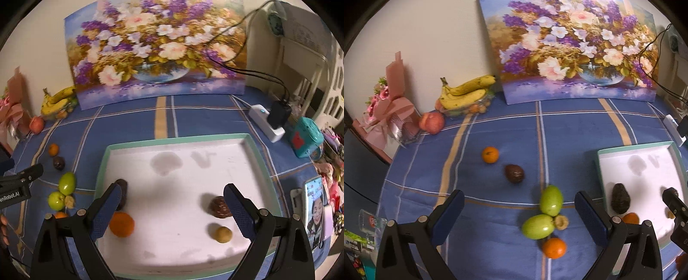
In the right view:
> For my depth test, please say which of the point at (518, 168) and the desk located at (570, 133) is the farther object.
desk located at (570, 133)
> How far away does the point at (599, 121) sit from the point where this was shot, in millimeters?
283
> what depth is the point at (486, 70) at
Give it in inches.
15.9
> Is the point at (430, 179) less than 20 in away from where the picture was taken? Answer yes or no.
Yes.
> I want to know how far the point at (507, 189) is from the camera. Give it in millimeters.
235
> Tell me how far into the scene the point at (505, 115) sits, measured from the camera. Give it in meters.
0.369
